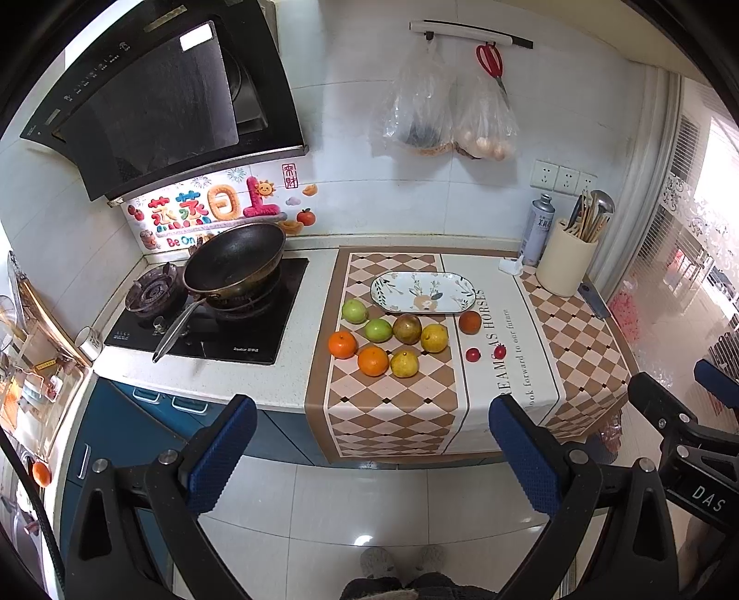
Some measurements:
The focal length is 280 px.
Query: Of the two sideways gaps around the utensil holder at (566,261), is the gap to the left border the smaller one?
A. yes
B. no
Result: B
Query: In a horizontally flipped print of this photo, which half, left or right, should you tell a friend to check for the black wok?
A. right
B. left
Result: A
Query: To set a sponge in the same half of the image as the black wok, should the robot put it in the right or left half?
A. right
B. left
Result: B
